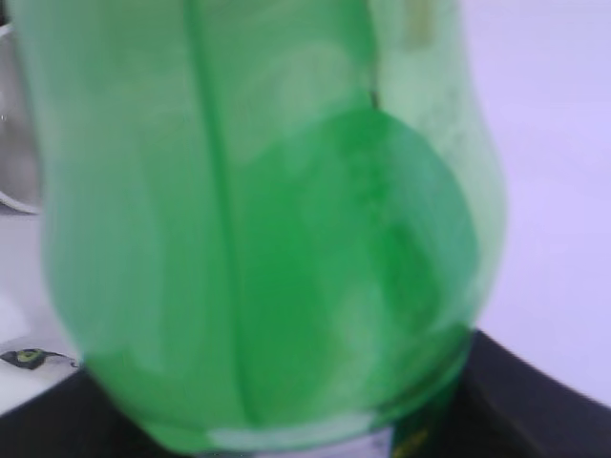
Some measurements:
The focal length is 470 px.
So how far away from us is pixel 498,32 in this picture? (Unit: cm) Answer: 35.2 cm.
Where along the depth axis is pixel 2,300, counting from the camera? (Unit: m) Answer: 0.246 m.
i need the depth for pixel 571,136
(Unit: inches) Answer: 12.5 in.
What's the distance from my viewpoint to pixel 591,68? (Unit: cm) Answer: 32.1 cm.
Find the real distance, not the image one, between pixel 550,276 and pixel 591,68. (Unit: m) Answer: 0.146 m.
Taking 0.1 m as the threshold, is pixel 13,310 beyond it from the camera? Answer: Yes.
